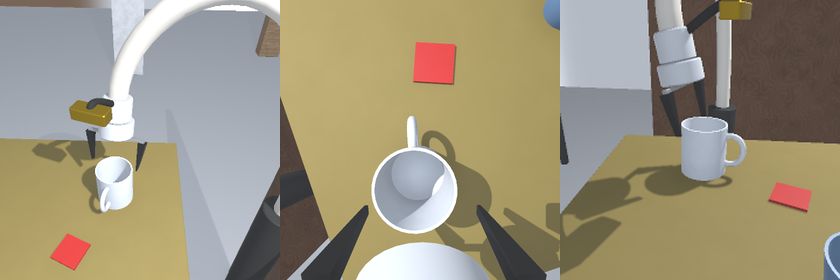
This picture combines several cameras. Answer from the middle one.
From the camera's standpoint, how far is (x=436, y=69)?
25.8cm

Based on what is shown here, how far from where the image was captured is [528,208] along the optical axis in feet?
0.840

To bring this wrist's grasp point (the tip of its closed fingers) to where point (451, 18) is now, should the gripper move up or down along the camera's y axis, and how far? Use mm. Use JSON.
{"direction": "up", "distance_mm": 252}

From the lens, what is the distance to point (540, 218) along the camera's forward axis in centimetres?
25.6

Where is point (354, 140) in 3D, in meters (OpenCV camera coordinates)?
(-0.099, 0.001, 0.264)

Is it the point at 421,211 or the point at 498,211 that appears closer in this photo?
the point at 421,211

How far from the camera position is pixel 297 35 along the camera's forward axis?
0.268 m

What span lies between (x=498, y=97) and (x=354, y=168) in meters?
0.241

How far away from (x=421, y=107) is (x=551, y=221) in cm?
25.4

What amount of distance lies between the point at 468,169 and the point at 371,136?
0.154m

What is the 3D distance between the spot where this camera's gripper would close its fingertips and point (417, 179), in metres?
0.085

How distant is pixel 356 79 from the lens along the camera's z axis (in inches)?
10.42

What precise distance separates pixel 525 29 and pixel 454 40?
10.6 cm

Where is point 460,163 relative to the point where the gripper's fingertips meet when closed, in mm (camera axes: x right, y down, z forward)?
(59, -33, 87)

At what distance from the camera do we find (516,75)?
25.9 centimetres

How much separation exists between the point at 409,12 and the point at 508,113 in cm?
21.3

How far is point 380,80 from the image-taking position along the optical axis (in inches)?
10.38

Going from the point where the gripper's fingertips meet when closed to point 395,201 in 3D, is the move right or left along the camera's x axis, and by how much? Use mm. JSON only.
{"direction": "left", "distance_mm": 33}

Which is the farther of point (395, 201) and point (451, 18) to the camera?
point (451, 18)

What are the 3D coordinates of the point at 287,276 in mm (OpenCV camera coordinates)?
(-404, 416, 530)

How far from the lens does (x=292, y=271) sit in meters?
0.548

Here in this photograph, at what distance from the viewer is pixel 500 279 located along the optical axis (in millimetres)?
256

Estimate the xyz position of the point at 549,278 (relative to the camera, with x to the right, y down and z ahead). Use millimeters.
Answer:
(817, 874, 1096)

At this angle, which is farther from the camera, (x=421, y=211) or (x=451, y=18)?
(x=451, y=18)

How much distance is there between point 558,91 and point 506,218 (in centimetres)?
20.4
